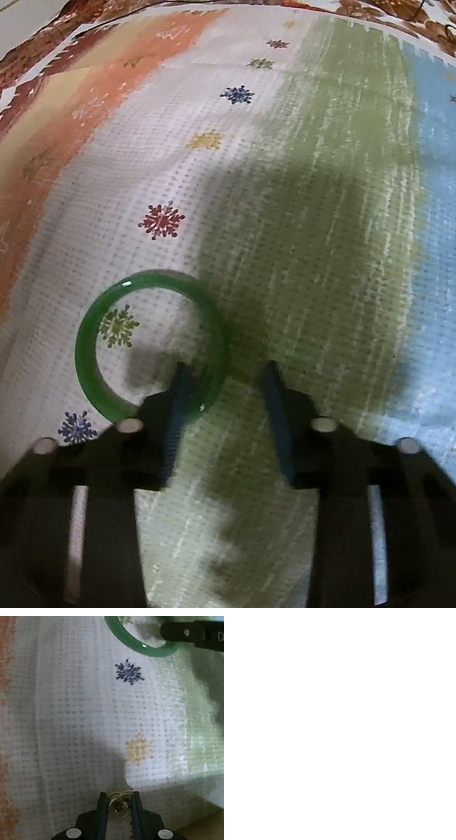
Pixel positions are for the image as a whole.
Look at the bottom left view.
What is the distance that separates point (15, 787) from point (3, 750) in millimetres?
21

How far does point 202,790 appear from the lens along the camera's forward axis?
0.13 meters

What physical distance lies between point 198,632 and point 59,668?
0.10 meters

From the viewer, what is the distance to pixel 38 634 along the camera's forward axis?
107mm

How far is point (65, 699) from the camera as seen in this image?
0.351 feet

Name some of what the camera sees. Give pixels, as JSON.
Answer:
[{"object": "green bangle", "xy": [112, 625]}]

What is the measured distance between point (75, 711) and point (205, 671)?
12.5 centimetres

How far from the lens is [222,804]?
0.14 metres

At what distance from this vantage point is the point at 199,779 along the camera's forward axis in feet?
0.44

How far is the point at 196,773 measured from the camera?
0.438 feet

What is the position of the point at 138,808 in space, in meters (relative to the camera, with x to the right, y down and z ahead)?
(0.014, 0.041, 0.090)

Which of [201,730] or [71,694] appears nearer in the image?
[71,694]

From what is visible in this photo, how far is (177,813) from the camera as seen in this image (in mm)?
122

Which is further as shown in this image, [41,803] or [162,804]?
[162,804]

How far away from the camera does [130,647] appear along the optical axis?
128mm

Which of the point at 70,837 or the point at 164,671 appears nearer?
the point at 70,837

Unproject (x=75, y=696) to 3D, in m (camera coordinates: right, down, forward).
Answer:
(-0.022, -0.019, 0.109)

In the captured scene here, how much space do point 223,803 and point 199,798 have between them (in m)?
0.04
